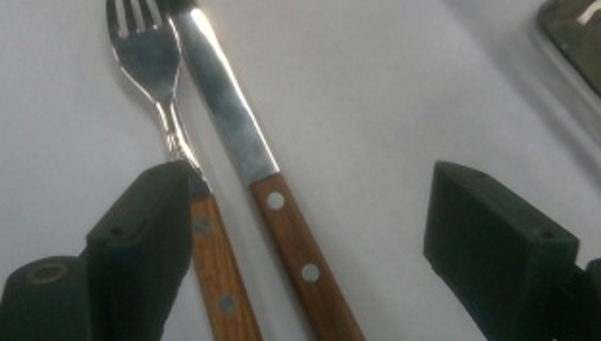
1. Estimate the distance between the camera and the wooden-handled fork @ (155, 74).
152 mm.
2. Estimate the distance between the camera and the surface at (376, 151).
170 mm.
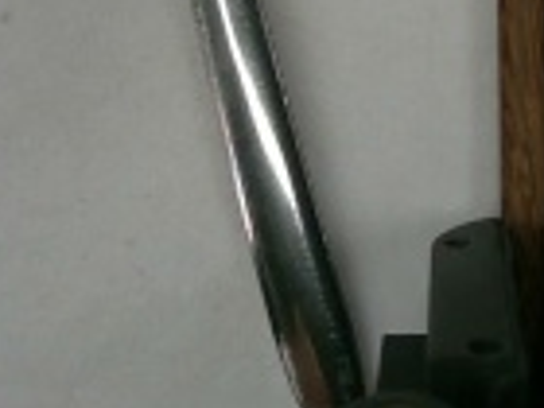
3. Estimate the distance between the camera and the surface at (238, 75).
107 mm.
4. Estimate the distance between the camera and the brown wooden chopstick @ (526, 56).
100 mm.
